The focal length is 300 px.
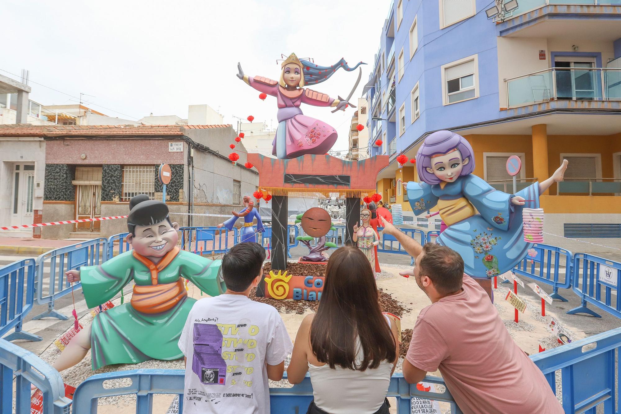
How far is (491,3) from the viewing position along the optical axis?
1001 centimetres

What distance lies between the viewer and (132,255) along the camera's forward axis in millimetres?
3033

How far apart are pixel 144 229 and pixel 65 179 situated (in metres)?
11.6

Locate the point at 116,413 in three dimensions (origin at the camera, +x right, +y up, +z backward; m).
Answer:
(-1.55, -1.65, -2.40)

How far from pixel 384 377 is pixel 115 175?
12.6m

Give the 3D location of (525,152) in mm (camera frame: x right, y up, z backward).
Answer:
(7755, 1957, -10781)

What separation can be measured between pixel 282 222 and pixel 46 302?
3.39 metres

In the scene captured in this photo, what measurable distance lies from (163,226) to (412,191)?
2780mm

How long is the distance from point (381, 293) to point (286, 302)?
1740 mm

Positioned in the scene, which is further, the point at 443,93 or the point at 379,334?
the point at 443,93

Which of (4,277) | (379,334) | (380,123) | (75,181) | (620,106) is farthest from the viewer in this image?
(380,123)

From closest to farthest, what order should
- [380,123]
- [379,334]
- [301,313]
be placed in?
[379,334], [301,313], [380,123]

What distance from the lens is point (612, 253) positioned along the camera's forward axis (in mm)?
9156

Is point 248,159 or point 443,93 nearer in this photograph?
point 248,159

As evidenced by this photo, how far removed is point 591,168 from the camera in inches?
423

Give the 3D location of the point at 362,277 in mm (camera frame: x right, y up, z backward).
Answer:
(238, -319, -1361)

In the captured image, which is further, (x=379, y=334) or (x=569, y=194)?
(x=569, y=194)

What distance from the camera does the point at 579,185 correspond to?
390 inches

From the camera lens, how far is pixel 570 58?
33.5 ft

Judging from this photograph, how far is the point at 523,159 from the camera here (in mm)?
10742

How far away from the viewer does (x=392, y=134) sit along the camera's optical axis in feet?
62.9

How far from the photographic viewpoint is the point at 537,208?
9.65 feet

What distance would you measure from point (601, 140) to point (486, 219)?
11.7 m
